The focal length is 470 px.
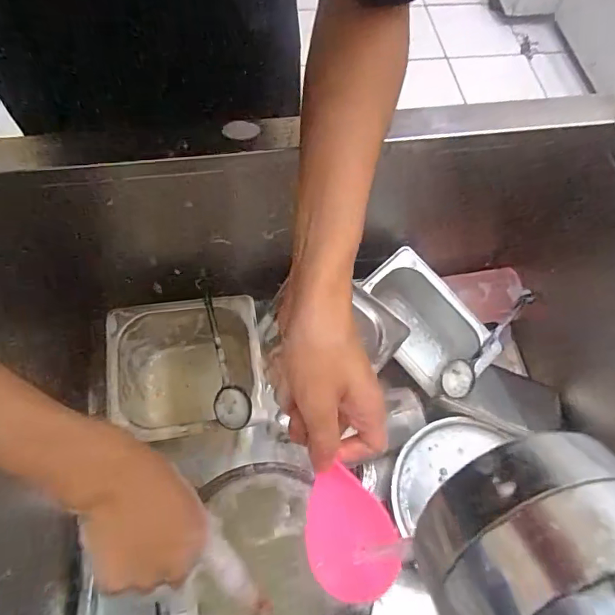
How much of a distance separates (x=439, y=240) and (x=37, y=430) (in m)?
0.648

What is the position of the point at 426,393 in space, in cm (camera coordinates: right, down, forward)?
(14.4, 10.5, 57.6)

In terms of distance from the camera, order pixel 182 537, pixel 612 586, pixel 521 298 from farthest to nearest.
pixel 521 298 > pixel 182 537 > pixel 612 586

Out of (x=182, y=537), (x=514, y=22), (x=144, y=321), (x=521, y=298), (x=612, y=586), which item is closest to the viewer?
(x=612, y=586)

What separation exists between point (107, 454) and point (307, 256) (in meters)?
0.202

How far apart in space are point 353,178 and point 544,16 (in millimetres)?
2010

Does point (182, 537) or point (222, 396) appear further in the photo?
point (222, 396)

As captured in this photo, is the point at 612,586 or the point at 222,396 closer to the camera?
the point at 612,586

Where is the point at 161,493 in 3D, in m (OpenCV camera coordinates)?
(-0.110, 0.141, 0.358)

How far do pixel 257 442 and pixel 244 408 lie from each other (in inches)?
4.00

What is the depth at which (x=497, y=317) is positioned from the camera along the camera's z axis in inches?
25.93

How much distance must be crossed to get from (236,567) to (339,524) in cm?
10.3

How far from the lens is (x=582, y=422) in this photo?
0.590 m

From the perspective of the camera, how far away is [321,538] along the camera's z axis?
34.5 centimetres

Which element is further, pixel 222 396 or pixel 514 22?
pixel 514 22

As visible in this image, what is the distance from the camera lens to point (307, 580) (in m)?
0.516

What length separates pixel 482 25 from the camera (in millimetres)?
1992

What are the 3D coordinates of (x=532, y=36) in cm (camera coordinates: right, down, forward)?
(89.5, -108.0, 188.7)

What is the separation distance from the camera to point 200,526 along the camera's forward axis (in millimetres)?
367

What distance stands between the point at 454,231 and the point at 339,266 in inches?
20.03

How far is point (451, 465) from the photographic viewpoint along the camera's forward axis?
21.81 inches

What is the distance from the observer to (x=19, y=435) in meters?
0.303

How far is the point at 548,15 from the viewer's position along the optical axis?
1.815 metres
